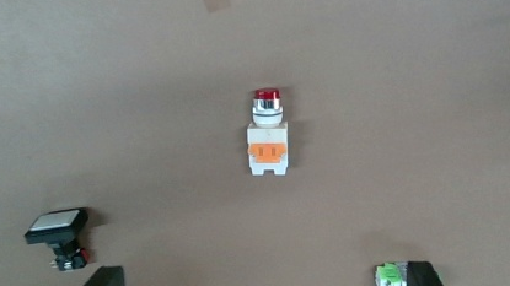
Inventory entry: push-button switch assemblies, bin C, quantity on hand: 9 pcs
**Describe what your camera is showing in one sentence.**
A white part with a red top and an orange section lies on a plain brownish-grey surface, with a black item with a grey top at the lower left and dark gripper tips along the bottom edge, one next to something green and white.

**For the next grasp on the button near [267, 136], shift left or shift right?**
left

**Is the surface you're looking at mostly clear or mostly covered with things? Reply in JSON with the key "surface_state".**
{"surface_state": "mostly clear"}

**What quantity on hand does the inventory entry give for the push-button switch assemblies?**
The entry gives 9 pcs on hand.

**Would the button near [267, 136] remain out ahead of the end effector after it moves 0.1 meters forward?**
Yes.

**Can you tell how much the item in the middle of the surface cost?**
No, I can't tell its price from the photo.

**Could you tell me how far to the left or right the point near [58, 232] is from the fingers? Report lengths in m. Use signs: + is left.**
0.226

